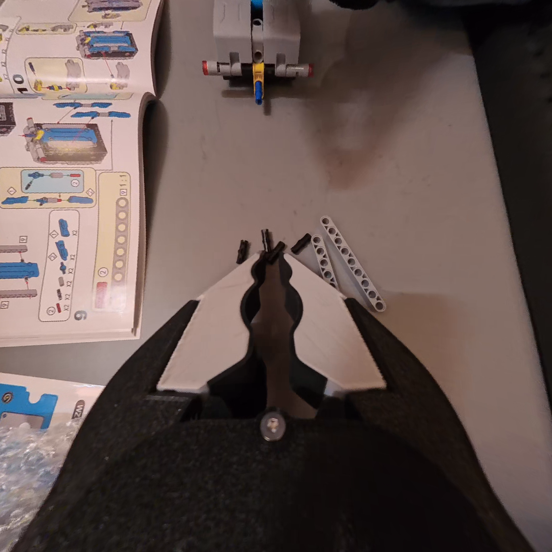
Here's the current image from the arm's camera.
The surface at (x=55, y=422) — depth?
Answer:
13.1cm
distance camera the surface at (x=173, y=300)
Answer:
14.8cm
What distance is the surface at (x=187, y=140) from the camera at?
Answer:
17.4cm
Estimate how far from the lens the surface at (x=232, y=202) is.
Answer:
16.4cm
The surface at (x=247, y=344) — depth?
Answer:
7.5cm
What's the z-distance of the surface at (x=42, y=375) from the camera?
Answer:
13.6cm
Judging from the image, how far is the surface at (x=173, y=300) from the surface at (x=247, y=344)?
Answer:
9.2cm
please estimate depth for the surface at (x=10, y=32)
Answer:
17.4cm
